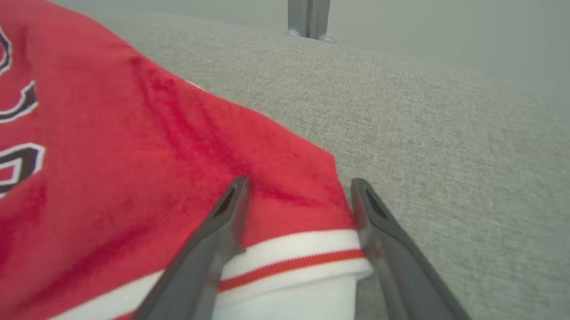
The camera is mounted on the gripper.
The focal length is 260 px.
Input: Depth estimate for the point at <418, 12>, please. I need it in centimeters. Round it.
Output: 41 cm
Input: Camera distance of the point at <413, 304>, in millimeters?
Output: 59 mm
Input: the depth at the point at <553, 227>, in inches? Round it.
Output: 4 in
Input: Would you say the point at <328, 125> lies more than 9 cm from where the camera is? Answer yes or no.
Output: yes
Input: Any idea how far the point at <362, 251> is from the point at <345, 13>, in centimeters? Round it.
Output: 47 cm
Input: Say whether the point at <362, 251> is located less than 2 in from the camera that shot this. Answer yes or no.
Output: no
